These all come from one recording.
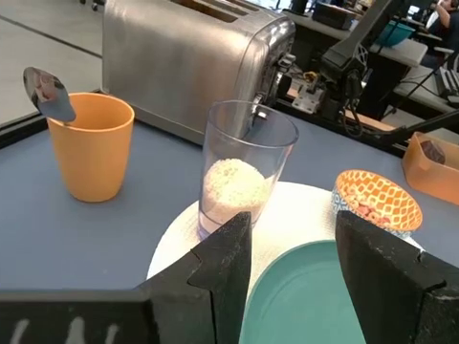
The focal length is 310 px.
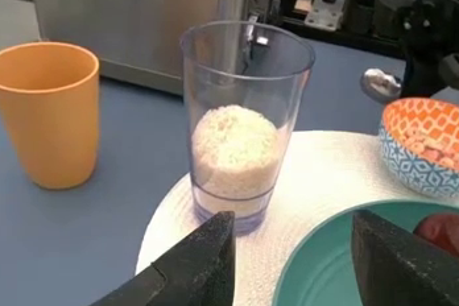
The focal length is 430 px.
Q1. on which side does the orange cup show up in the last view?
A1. left

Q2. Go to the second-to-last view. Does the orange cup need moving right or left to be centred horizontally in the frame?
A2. right

